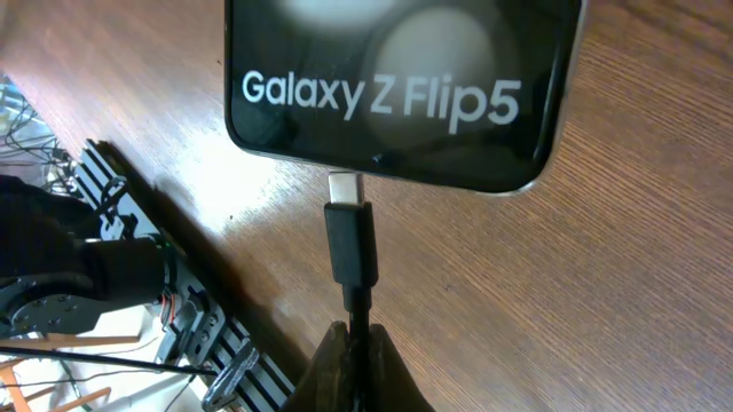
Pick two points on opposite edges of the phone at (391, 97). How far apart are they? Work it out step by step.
Actual size ≈ 6.5 cm
Endpoints: (226, 97), (565, 97)
Size in pixels = 565 − 226 = 339 px
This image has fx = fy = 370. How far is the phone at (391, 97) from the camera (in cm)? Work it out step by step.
Depth = focal length × actual size / size in pixels = 370 × 6.5 / 339 = 7.1 cm
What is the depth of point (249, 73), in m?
0.077
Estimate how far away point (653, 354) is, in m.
0.201
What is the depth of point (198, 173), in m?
0.374
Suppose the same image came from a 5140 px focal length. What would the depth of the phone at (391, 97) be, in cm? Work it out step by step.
Depth = focal length × actual size / size in pixels = 5140 × 6.5 / 339 = 98.6 cm
